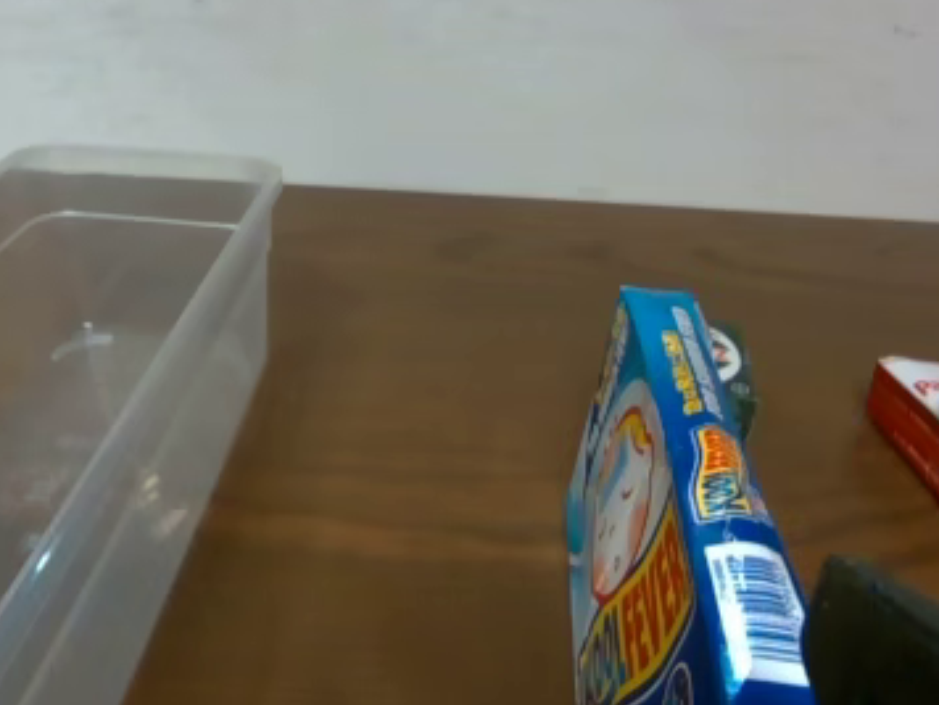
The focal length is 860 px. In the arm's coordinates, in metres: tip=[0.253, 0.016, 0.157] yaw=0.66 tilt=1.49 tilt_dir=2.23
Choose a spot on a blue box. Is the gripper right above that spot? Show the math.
Blue box: at (695, 703)
Where the gripper would land: below the picture
Error right in the picture ≈ 0.052 m
Error up in the picture ≈ 0.028 m
Picture right, in the arm's axes = (cos(yaw), sin(yaw)) = (cos(0.66), sin(0.66)) = (0.790, 0.613)
Picture up, in the arm's axes = (-sin(yaw), cos(yaw)) = (-0.613, 0.790)
Move = error right × picture right + error up × picture up = 0.052 × (0.790, 0.613) + 0.028 × (-0.613, 0.790) = (0.024, 0.054) m
Target = tip + move = (0.253, 0.016) + (0.024, 0.054) = (0.277, 0.070) m
Distance to move = √(0.024² + 0.054²) = 0.059 m
Lined up (within 0.02 m)? 0.059 ≥ 0.02, so no
